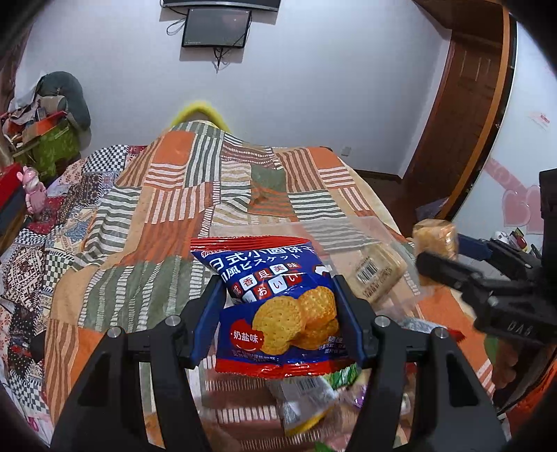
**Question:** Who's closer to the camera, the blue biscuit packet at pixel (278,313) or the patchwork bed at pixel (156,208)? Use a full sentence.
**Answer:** In the depth comparison of the blue biscuit packet at pixel (278,313) and the patchwork bed at pixel (156,208), the closer one is the blue biscuit packet.

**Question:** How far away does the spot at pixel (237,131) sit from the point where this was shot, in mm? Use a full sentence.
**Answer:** The camera is separated from the spot at pixel (237,131) by 1437 mm.

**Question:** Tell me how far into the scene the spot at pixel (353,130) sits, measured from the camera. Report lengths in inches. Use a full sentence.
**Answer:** The spot at pixel (353,130) is at a depth of 66.1 in.

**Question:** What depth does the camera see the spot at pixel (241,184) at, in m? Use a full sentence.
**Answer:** The camera is separated from the spot at pixel (241,184) by 0.527 m.

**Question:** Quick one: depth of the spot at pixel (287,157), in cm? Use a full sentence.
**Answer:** The camera sees the spot at pixel (287,157) at a depth of 71.2 cm.

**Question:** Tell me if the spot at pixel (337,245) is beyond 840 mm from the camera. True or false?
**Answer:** false

